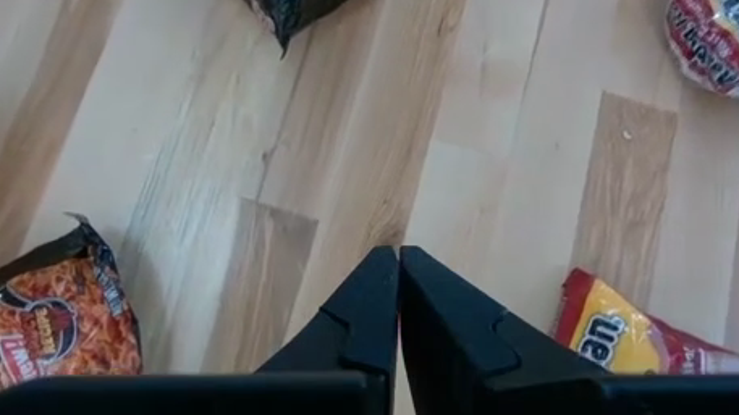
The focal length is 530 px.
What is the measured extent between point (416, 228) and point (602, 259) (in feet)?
0.33

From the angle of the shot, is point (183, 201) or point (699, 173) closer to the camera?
point (183, 201)

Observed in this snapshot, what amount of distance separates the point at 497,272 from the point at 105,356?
0.602ft

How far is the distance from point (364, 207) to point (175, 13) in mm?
142

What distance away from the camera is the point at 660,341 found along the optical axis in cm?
24.2

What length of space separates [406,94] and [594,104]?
4.20 inches

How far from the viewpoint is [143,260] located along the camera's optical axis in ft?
0.81

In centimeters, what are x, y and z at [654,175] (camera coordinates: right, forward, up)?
(15.6, 29.3, 1.8)

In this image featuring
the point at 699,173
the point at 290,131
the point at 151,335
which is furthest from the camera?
the point at 699,173

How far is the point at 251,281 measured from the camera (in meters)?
0.25

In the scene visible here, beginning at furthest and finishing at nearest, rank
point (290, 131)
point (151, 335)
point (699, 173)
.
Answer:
point (699, 173) > point (290, 131) > point (151, 335)

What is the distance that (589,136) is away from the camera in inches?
11.44

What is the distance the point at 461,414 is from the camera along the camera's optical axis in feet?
0.22

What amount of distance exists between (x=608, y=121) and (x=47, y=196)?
29.4 centimetres

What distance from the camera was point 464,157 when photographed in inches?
10.95

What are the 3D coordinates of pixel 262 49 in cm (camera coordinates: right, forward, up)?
(-5.6, 27.0, 8.4)

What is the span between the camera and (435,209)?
27.1cm

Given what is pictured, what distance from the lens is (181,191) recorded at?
0.25 m

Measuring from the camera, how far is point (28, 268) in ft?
0.68

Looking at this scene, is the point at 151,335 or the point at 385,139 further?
the point at 385,139

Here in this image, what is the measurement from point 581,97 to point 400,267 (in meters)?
0.24

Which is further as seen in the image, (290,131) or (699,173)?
(699,173)

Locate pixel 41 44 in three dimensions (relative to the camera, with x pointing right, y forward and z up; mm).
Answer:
(-167, 253, 83)
